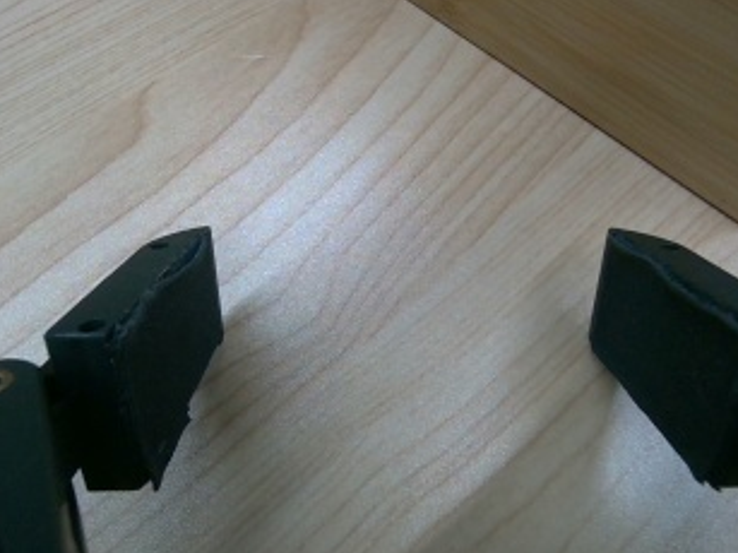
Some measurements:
<question>From where this photo was taken, how far away is the box wall at pixel (705, 68)?</question>
<answer>9.7 centimeters.</answer>
<question>distance camera the spot at (37, 236)</question>
<answer>11.1 centimeters.</answer>
<question>Which is nearest the camera out of the spot at (51, 99) and the spot at (186, 421)?</question>
<answer>The spot at (186, 421).</answer>
<question>Looking at this photo, what's the depth of the spot at (304, 135)?</question>
<answer>12.2 centimeters.</answer>
